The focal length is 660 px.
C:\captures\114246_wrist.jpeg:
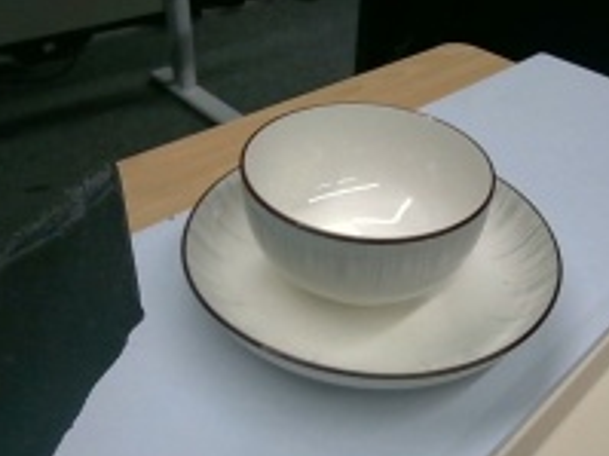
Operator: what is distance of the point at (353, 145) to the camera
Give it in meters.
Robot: 0.35
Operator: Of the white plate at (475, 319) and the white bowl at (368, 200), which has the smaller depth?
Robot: white plate
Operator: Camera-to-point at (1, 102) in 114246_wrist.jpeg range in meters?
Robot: 1.89
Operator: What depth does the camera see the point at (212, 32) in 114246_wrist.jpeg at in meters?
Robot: 2.29
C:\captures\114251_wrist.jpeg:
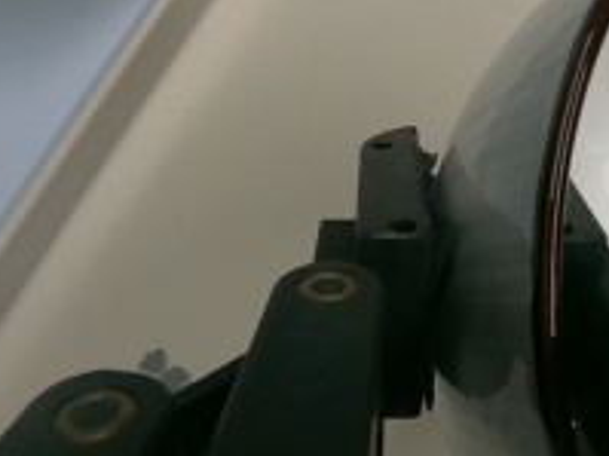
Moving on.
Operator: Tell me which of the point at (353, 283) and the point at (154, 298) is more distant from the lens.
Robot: point at (154, 298)
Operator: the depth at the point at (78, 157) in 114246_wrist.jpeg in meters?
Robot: 1.68
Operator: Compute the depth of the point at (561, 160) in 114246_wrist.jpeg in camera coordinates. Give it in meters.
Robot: 0.44
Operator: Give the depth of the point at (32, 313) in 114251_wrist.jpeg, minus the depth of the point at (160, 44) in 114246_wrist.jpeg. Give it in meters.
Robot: -2.08
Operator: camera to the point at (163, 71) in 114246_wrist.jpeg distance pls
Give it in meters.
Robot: 2.01
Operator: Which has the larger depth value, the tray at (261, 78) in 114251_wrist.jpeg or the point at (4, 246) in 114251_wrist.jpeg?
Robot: tray at (261, 78) in 114251_wrist.jpeg
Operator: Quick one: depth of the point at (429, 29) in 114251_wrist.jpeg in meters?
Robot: 0.18
